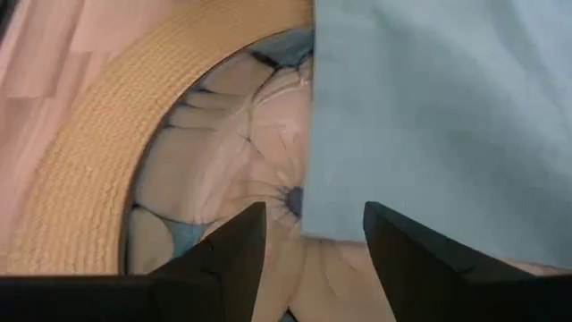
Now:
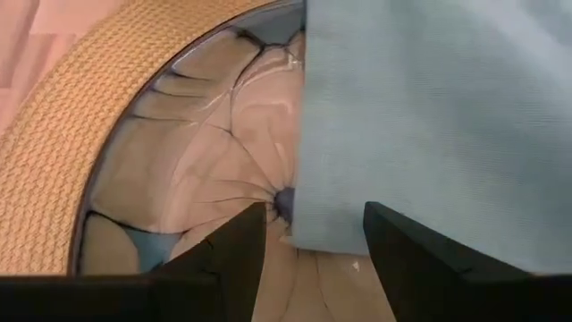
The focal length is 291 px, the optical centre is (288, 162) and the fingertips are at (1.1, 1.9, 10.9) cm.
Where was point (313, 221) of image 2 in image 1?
[319, 216]
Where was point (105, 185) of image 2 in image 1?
[146, 183]
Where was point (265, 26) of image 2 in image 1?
[279, 49]
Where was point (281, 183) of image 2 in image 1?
[292, 184]
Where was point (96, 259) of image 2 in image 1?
[138, 245]
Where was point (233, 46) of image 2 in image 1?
[252, 66]
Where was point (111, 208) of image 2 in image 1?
[151, 202]
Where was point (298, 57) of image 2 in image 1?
[308, 78]
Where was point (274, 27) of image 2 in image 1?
[287, 50]
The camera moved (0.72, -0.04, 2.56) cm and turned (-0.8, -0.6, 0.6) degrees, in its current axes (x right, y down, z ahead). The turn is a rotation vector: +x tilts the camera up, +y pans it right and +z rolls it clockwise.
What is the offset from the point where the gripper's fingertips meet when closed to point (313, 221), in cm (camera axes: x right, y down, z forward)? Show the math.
Same point in image 1: (319, 216)
Lens distortion: small
With the camera's turn undone = (319, 216) rotated by (0.8, 0.6, -0.6) degrees = (323, 212)
Shift in x = 323 - 313 = 10 px
Pixels from centre = 323 - 288 = 35 px
Depth = (focal length · move right - pixels from centre · move ahead) / shift = (291 · 0.72 - 35 · 2.56) / 10 = (209.52 - 89.6) / 10 = 119.92 / 10 = 12.0 cm
Right of the camera = (x - centre x) · depth / focal length = (313 - 288) · 12.0 / 291 = 1.0 cm
Down from the camera = (y - centre y) · depth / focal length = (221 - 162) · 12.0 / 291 = 2.4 cm
From the fingertips = (right, down, depth) - fingertips = (1.0, 2.4, 12.0) - (1.1, 1.9, 10.9) = (-0.1, 0.5, 1.1) cm
Would closing now pinch that exact spot? maybe
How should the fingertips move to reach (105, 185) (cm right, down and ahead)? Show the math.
Same point in image 1: (146, 183)
Lens distortion: small
With the camera's turn undone = (146, 183) rotated by (0.8, 0.6, -0.6) degrees = (150, 180)
Shift in x = 150 - 105 = 45 px
Pixels from centre = 150 - 288 = -138 px
Depth = (focal length · move right - pixels from centre · move ahead) / shift = (291 · 0.72 - (-138) · 2.56) / 45 = (209.52 - (-353.28)) / 45 = 562.8 / 45 = 12.5 cm
Right of the camera = (x - centre x) · depth / focal length = (105 - 288) · 12.5 / 291 = -7.9 cm
Down from the camera = (y - centre y) · depth / focal length = (185 - 162) · 12.5 / 291 = 1.0 cm
From the fingertips = (right, down, depth) - fingertips = (-7.9, 1.0, 12.5) - (1.1, 1.9, 10.9) = (-9.0, -0.9, 1.6) cm
Would closing now pinch that exact spot? no
